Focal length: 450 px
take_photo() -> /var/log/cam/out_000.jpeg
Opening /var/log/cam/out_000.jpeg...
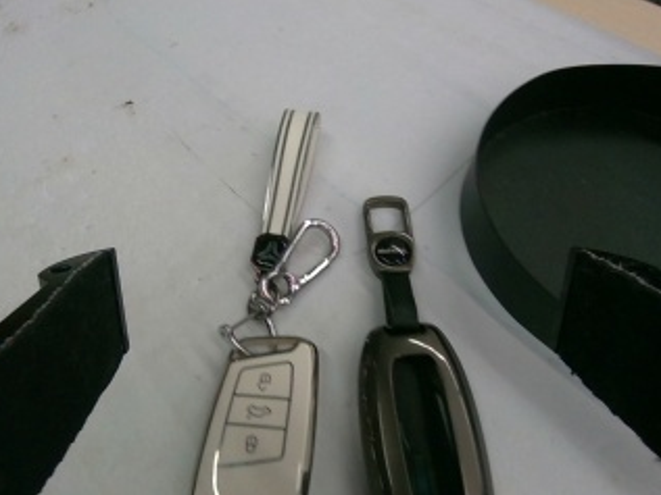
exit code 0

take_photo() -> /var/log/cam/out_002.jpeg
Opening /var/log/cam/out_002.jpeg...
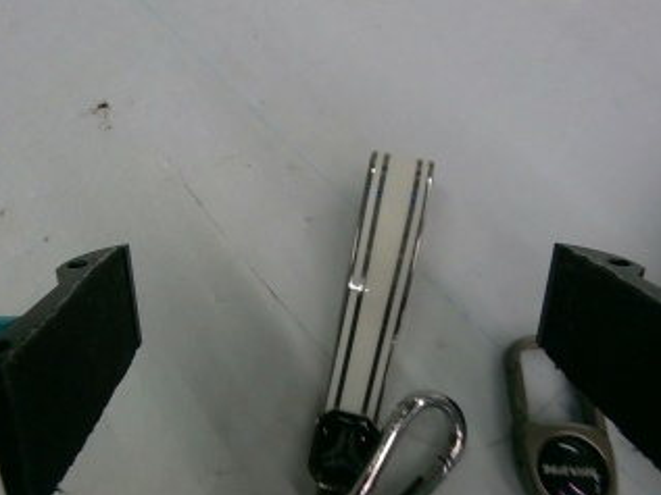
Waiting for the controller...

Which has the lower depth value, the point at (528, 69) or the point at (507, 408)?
the point at (507, 408)

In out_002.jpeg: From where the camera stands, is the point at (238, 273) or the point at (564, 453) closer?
the point at (564, 453)

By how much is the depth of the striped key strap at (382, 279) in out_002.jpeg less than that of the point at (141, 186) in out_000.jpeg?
10 cm

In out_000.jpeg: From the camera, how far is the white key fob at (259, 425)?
about 16 cm

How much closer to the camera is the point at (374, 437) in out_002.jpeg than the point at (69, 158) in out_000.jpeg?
12 cm

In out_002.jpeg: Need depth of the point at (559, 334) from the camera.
about 9 cm

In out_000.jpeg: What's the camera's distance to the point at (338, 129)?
about 25 cm

